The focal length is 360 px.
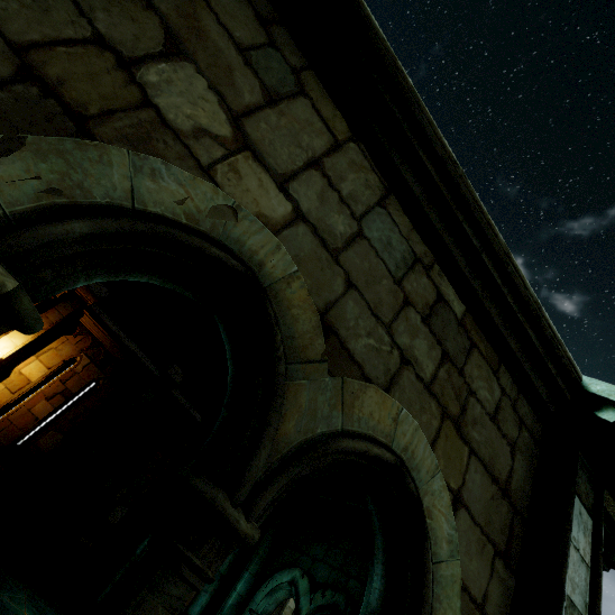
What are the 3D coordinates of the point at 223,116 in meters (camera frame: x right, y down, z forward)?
(-0.35, -0.81, 1.51)

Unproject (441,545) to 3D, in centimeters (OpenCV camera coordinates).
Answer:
(62, 109, 166)

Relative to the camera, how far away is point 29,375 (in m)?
10.4

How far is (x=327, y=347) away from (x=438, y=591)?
118cm

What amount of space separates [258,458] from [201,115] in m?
1.33

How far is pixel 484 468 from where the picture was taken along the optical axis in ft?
6.64

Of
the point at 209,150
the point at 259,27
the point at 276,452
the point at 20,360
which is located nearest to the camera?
the point at 276,452

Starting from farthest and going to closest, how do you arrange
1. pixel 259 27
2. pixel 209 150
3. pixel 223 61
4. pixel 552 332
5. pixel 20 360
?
1. pixel 20 360
2. pixel 552 332
3. pixel 259 27
4. pixel 223 61
5. pixel 209 150

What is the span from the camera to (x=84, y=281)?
116 cm

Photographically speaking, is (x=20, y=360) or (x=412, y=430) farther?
(x=20, y=360)

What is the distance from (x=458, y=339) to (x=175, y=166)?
5.92 ft

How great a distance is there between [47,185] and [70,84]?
38 cm

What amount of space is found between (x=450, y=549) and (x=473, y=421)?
67 cm

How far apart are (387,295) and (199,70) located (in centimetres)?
134

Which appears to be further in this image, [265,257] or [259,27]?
[259,27]

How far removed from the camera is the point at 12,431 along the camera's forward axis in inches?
390

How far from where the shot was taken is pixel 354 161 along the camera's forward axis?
1985 millimetres

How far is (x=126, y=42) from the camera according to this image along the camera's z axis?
4.31 feet

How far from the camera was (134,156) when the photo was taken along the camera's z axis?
1226 mm

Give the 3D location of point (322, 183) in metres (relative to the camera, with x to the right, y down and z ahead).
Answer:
(0.08, -0.62, 1.78)

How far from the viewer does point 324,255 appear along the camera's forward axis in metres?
1.67

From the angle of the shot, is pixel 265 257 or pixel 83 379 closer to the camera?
pixel 265 257

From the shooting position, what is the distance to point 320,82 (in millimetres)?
1983
